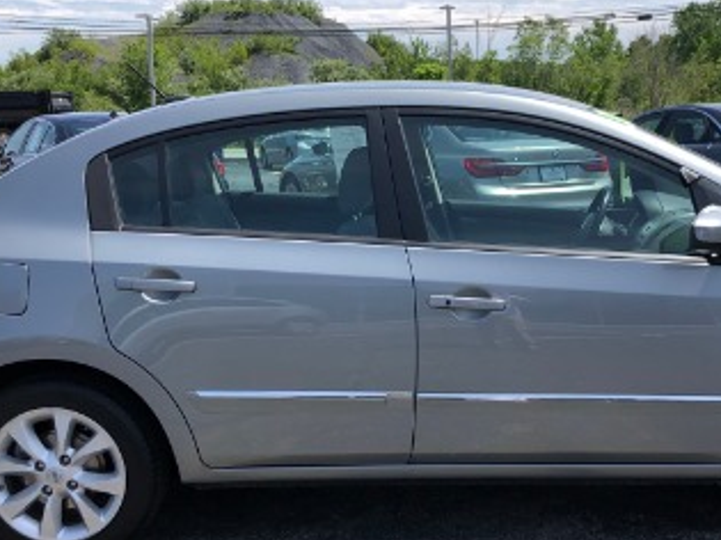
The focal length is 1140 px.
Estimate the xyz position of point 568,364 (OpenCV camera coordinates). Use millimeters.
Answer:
(697, 317, 3764)

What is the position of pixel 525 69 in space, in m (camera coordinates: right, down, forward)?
(9.34, -11.32, 64.56)

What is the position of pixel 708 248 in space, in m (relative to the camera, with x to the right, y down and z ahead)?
(1.16, -0.08, 3.74)

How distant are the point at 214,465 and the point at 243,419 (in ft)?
0.69

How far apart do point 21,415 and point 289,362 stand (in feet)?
3.06

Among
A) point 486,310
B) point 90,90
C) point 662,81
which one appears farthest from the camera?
point 90,90

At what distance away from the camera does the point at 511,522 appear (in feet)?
14.0

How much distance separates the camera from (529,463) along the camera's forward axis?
153 inches

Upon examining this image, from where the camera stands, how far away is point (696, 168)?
3.87 meters

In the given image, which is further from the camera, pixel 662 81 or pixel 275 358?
pixel 662 81

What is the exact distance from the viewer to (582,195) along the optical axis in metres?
3.97

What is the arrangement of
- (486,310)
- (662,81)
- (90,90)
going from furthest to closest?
(90,90)
(662,81)
(486,310)

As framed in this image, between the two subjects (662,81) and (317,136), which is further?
(662,81)

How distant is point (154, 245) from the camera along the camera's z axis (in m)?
3.94

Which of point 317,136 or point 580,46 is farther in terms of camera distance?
point 580,46

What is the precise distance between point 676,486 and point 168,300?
2.21m

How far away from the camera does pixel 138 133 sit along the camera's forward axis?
13.5 feet

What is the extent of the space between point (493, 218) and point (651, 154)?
59 centimetres

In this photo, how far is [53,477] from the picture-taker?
3977mm

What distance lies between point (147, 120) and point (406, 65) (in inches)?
2891

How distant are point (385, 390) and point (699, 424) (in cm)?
108

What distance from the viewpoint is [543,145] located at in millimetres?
4022

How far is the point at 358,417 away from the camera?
3.86 meters
